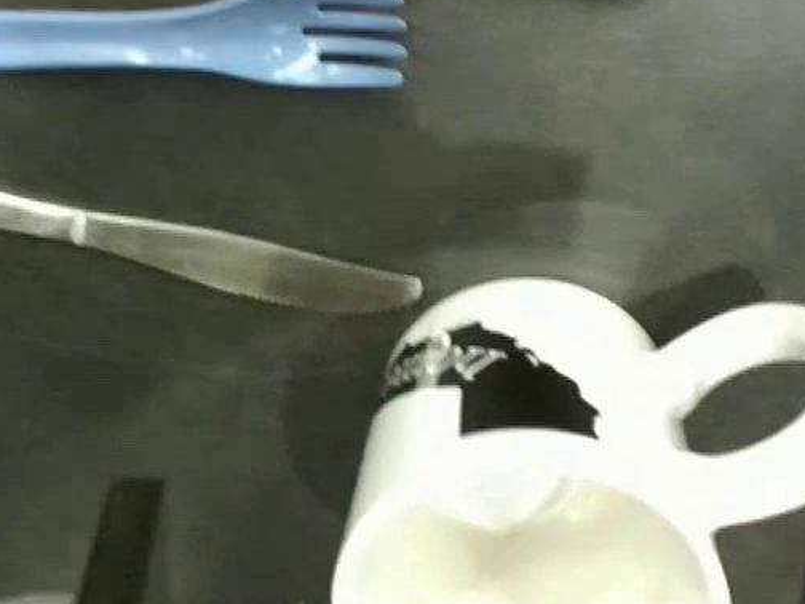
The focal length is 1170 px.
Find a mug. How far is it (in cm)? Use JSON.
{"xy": [527, 572], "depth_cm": 33.4}
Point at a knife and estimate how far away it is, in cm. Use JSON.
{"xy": [245, 266], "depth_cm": 34.9}
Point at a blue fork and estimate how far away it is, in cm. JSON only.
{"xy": [286, 34], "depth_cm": 31.1}
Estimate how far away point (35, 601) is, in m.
0.425
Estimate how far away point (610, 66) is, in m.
0.305
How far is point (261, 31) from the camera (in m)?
0.312
